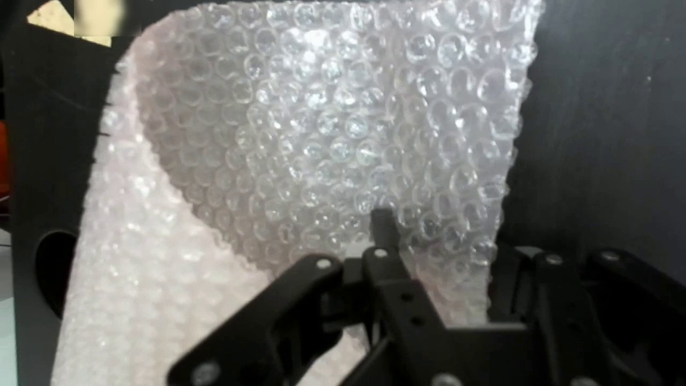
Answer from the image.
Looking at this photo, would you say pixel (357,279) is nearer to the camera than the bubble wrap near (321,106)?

Yep

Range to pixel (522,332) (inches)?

3.6 in

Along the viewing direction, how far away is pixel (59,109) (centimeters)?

22.2 cm

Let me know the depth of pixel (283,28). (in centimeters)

14.5 cm

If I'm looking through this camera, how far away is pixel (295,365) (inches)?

4.2 in

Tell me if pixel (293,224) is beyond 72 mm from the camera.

Yep

